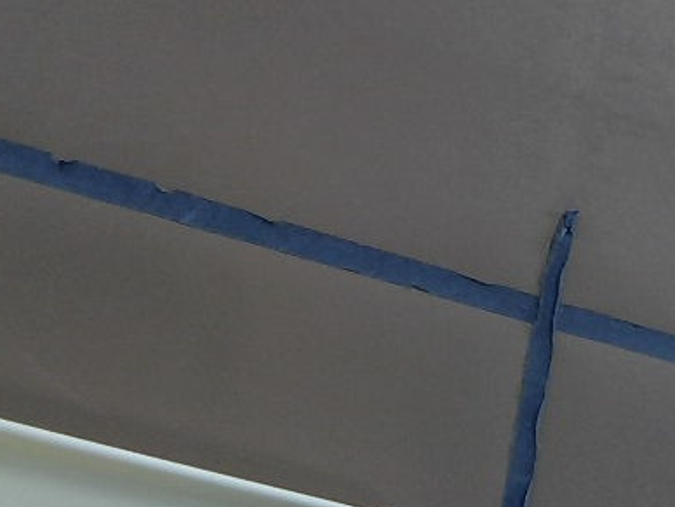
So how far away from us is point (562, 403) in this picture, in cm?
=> 27.1 centimeters
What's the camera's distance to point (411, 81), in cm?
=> 28.0 centimeters
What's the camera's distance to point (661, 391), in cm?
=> 28.3 centimeters
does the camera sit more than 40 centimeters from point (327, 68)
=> no
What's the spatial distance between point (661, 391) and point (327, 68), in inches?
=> 6.4 inches
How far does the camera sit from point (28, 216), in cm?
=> 23.9 centimeters
